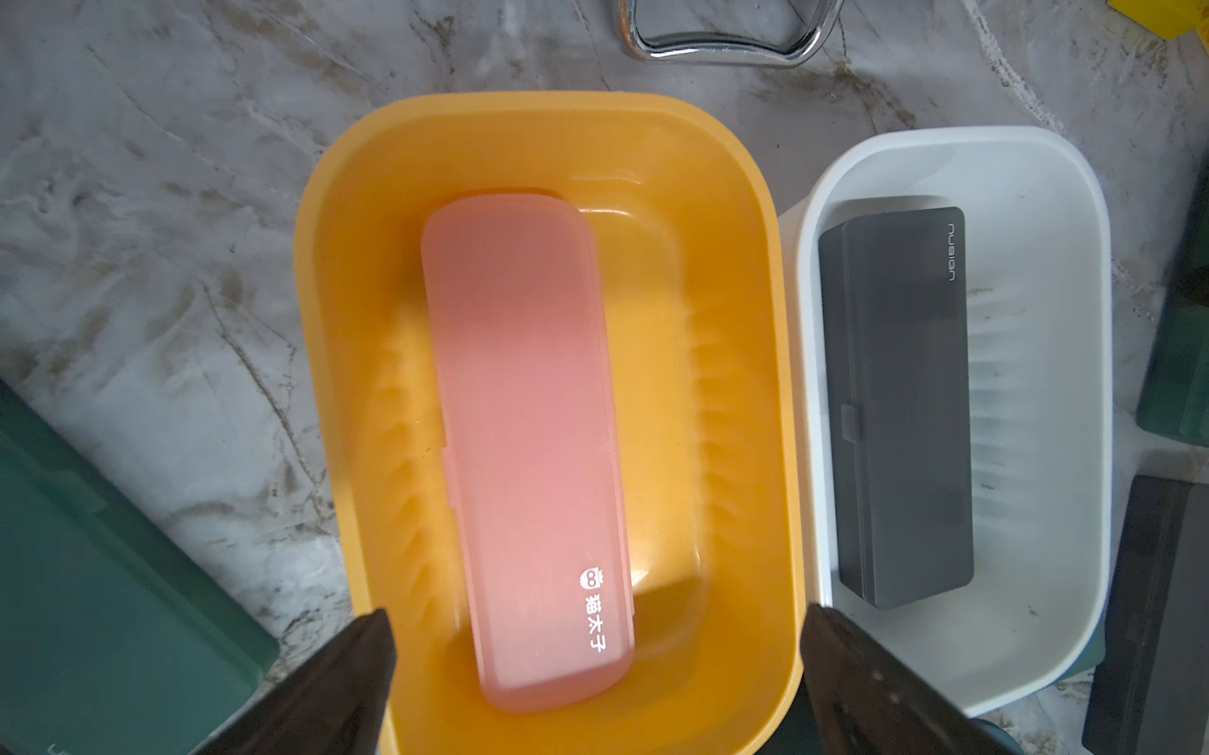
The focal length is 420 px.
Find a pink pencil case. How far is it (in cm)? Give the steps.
Position in the image: (530, 445)
Endpoints: (503, 194), (559, 706)
Apparent span = sqrt((559 - 503)**2 + (706 - 194)**2) = 515 px
Physical span ~ 21.4 cm
Depth = focal length * physical span / apparent span = 420 * 21.4 / 515 = 17.5 cm
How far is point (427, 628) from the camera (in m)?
0.183
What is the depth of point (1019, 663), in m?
0.213
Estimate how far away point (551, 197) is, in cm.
18.0
